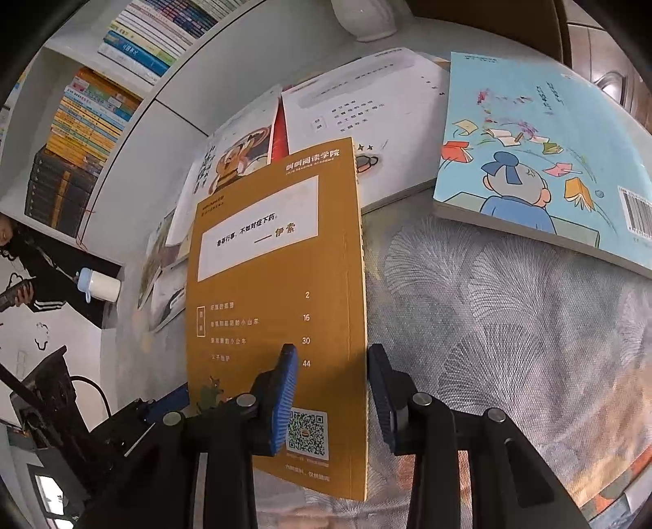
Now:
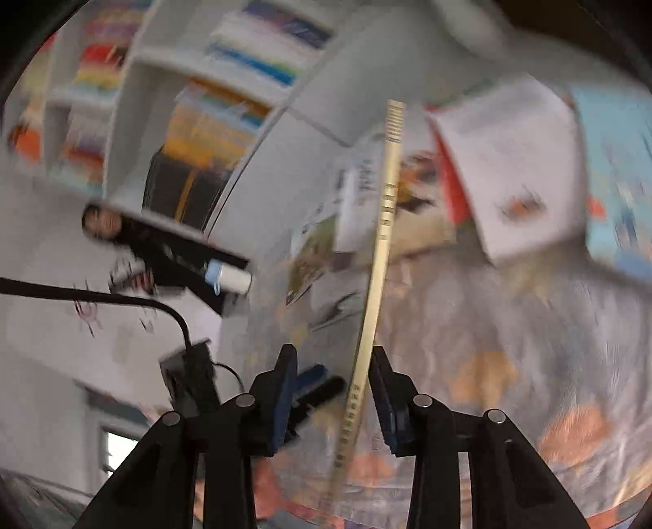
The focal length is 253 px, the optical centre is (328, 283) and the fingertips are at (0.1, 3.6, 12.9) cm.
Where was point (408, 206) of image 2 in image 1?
[229, 186]
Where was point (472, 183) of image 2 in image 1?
[294, 151]
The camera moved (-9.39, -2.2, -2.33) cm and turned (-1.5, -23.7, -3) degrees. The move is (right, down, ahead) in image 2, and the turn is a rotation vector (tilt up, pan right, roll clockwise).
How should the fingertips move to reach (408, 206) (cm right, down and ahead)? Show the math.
Match in image 1: (229, 186)
Lens distortion: too large to triangulate
Depth ≈ 29.2 cm
Right of the camera ≈ 10.0 cm
Down from the camera ≈ -9.5 cm
From the fingertips = (right, down, depth) - fingertips = (10.0, -9.5, 29.2) - (0.1, 3.6, 12.9) = (9.9, -13.1, 16.3) cm
If I closed now, would that point be between the fingertips? no
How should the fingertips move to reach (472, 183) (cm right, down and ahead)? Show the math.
Match in image 1: (294, 151)
Lens distortion: too large to triangulate
Depth ≈ 23.4 cm
Right of the camera ≈ 16.2 cm
Down from the camera ≈ -11.2 cm
From the fingertips = (right, down, depth) - fingertips = (16.2, -11.2, 23.4) - (0.1, 3.6, 12.9) = (16.1, -14.8, 10.5) cm
If I closed now, would that point be between the fingertips? no
